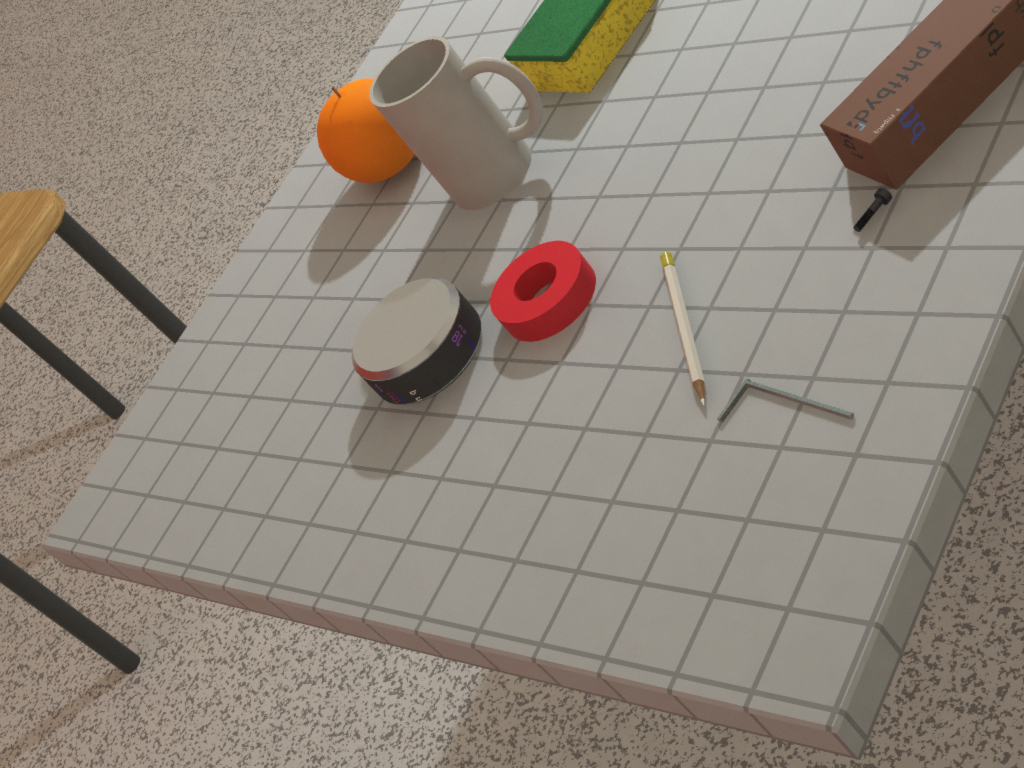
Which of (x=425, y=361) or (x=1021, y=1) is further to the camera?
(x=425, y=361)

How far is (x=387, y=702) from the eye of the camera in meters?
1.799

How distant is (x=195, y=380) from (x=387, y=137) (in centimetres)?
23.3

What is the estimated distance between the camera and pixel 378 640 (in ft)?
3.212

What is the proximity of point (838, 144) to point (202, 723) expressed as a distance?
49.95 inches

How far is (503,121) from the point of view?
45.07 inches

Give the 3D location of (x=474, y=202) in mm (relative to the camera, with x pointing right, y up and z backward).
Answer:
(-27, 128, -1159)

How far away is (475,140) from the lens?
1125mm

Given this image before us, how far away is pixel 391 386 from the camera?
104.7cm

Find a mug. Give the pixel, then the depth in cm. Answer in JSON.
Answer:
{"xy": [457, 120], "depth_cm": 111.2}

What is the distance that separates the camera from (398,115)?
110.7cm

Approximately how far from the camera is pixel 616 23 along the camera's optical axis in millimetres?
1181

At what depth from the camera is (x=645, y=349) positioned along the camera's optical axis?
3.182ft

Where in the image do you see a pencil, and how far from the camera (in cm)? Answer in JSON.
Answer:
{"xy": [683, 325], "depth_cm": 95.3}

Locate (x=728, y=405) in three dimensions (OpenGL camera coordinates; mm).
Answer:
(119, -12, -897)

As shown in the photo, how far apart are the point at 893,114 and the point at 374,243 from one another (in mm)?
435

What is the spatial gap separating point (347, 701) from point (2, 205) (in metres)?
0.764
